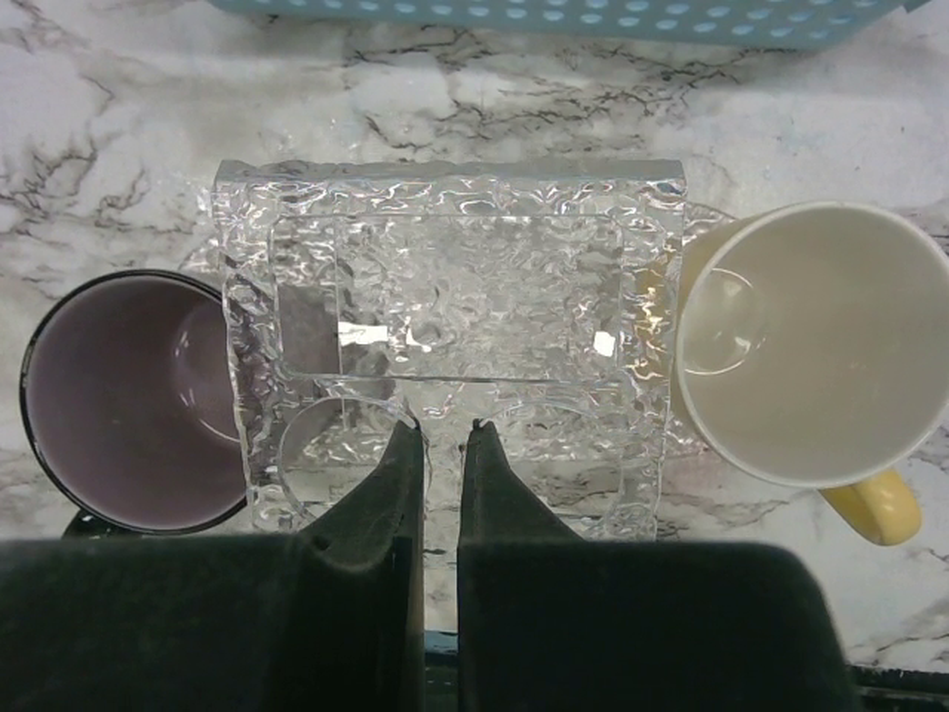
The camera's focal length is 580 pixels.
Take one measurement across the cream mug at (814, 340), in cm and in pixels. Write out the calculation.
Real size: about 7.9 cm
Opposite edges: (804, 486), (824, 202)
Apparent size = sqrt((824 - 804)^2 + (486 - 202)^2) = 285 px
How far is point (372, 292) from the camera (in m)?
0.133
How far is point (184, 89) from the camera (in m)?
0.260
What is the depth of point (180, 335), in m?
0.260
